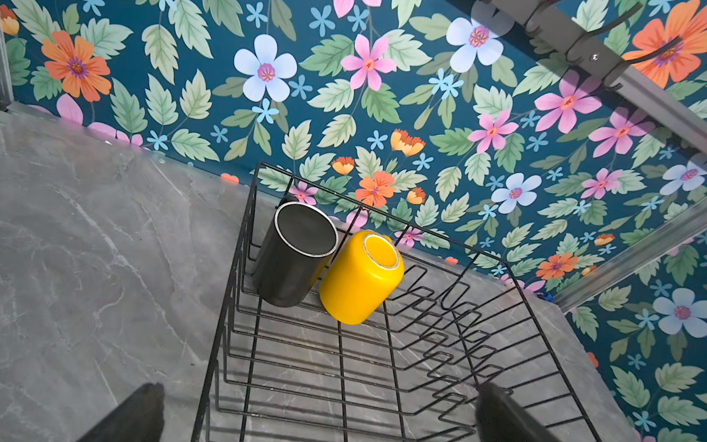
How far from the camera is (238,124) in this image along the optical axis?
49.5 cm

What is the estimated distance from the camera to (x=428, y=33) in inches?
17.66

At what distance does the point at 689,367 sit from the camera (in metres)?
0.662

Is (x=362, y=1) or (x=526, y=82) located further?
(x=526, y=82)

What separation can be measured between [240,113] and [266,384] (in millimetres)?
366

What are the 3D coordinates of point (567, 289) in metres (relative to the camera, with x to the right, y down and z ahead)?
(0.526, 0.161, 0.853)

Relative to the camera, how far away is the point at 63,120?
0.448 metres

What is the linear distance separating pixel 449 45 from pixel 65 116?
23.16 inches

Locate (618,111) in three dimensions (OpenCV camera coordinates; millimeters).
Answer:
(418, -164, 554)

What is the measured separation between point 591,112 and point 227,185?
1.971 ft

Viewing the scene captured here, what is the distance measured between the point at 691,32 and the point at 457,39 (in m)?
0.311

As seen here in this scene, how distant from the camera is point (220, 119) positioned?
487mm

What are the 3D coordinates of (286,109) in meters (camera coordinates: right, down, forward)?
(-0.109, -0.163, 0.491)

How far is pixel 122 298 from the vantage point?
0.324m

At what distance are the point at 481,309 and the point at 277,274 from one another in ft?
1.502

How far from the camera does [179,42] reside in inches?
16.27

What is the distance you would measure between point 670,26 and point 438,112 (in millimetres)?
301

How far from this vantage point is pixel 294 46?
0.437 meters

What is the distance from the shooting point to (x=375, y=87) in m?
0.489

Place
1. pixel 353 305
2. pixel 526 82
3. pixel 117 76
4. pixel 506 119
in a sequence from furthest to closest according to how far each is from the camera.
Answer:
pixel 506 119
pixel 526 82
pixel 117 76
pixel 353 305

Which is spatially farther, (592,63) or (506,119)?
(506,119)

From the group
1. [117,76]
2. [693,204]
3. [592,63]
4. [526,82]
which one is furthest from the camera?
[693,204]

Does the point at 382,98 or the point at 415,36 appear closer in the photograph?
the point at 415,36
